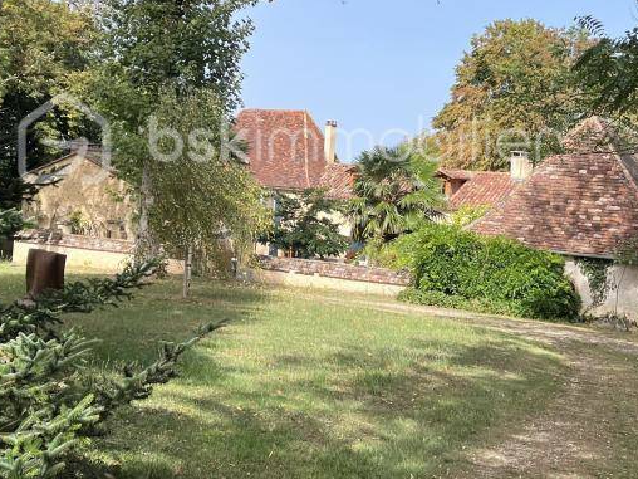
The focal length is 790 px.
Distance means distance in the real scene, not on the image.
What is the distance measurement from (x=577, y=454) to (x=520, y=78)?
4.82 meters

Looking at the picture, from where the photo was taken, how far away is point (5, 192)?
536cm

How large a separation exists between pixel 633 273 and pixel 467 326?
6753 mm

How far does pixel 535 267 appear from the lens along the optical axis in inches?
963

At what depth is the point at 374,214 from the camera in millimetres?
30377

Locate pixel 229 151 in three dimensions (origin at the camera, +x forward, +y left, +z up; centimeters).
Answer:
(2078, 239, 235)

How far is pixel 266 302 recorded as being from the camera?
2170 cm

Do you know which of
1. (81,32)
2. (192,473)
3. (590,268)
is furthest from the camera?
(81,32)

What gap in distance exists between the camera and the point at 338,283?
27.5m

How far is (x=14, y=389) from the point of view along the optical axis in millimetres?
4482

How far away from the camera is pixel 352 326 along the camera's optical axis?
59.1 feet

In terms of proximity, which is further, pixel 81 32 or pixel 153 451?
pixel 81 32

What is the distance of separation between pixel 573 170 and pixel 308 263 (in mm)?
9626

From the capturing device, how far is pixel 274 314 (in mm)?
18915

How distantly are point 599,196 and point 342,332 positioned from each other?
42.4 ft

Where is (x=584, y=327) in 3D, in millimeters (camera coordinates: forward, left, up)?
(23606, -7631, -2449)

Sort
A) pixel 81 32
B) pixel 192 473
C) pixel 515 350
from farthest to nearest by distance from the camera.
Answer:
pixel 81 32
pixel 515 350
pixel 192 473

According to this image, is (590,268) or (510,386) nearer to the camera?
(510,386)

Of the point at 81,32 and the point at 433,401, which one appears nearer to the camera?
the point at 433,401

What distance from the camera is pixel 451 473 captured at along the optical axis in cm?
777

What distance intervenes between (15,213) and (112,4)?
20.5 m

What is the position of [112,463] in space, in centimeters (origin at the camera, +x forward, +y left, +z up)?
(676, 171, -182)

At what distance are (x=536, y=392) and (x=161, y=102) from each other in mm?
12146
